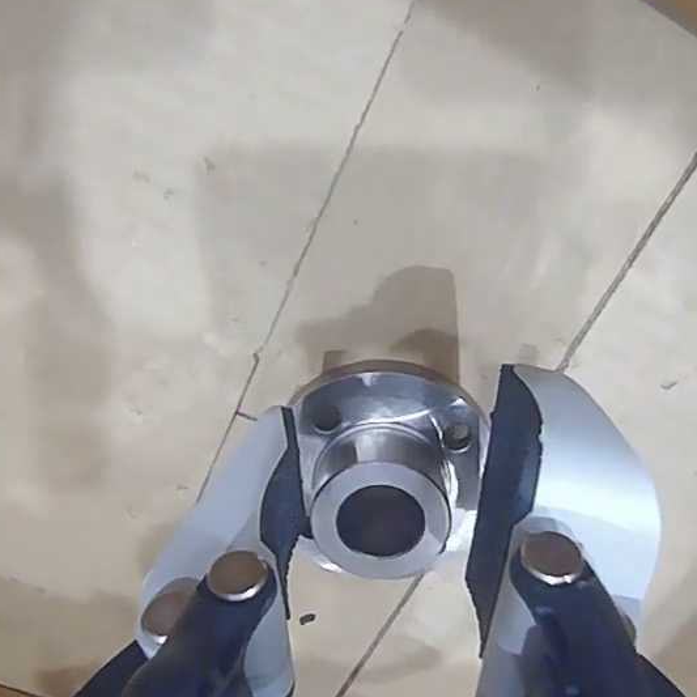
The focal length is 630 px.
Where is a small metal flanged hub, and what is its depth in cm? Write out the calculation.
Location: (392, 440)
Edge pixels: (383, 361), (403, 577)
Size in the image = √((403 − 383)² + (577 − 361)²) = 217 px
Real size ≈ 4.4 cm
Depth = focal length × real size / size in the image = 630 × 4.4 / 217 = 12.8 cm
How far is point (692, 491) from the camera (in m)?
0.154
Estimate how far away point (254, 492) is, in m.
0.100
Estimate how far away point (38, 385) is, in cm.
13.7
